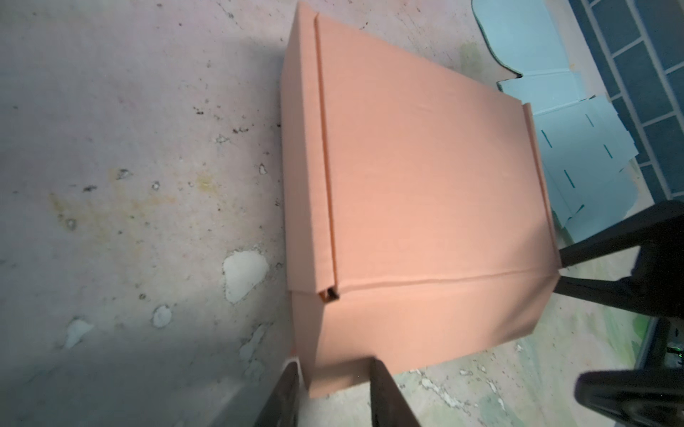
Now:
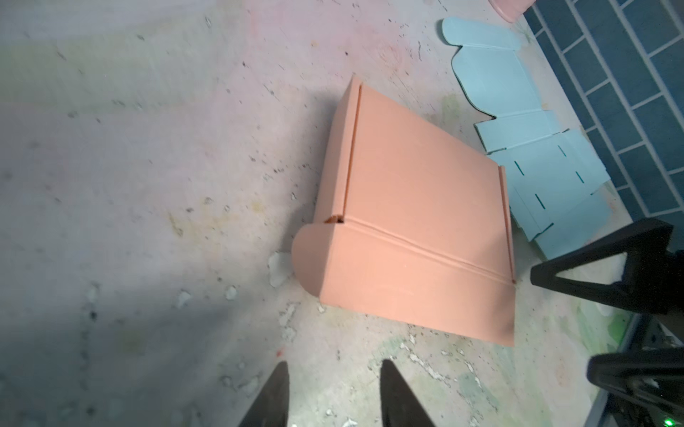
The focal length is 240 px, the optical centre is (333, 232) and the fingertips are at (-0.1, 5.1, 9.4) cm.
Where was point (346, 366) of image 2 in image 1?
[338, 406]
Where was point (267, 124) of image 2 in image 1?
[222, 60]
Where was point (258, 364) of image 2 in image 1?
[205, 420]
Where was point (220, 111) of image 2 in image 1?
[146, 36]
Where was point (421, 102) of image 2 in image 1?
[435, 49]
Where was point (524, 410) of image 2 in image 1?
out of view
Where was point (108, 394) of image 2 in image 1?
out of view
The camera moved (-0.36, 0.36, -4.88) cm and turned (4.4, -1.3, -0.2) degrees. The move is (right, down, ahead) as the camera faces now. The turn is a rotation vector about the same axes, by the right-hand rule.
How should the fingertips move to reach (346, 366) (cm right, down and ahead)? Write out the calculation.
Match in image 1: (338, 406)
Lens distortion: small
Without the rotation = (338, 406) rotated by (-4.4, 1.3, 0.2) degrees = (343, 436)
Parallax in y = 436 - 366 = 70 px
Pixels from centre = 436 - 232 = 204 px
Depth = (focal length * move down - pixels from centre * move ahead) / parallax = (240 * 0.36 - 204 * (-4.88)) / 70 = (86.4 - (-995.52)) / 70 = 1081.92 / 70 = 15.5 cm
Right of the camera ≈ 0.9 cm
Down from the camera ≈ 8.1 cm
Offset = (right, down, depth) - fingertips = (0.9, 8.1, 15.5) - (-0.1, 5.1, 9.4) = (1.0, 3.0, 6.1) cm
Between the fingers? no
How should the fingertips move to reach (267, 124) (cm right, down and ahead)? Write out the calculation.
Match in image 1: (222, 60)
Lens distortion: small
Without the rotation = (222, 60) rotated by (-4.4, 1.3, 0.2) degrees = (234, 88)
Parallax in y = 88 - 124 = -36 px
Pixels from centre = 88 - 232 = -144 px
Depth = (focal length * move down - pixels from centre * move ahead) / parallax = (240 * 0.36 - (-144) * (-4.88)) / (-36) = (86.4 - 702.72) / (-36) = -616.32 / (-36) = 17.1 cm
Right of the camera ≈ -4.7 cm
Down from the camera ≈ -7.3 cm
Offset = (right, down, depth) - fingertips = (-4.7, -7.3, 17.1) - (-0.1, 5.1, 9.4) = (-4.6, -12.4, 7.7) cm
Between the fingers? no
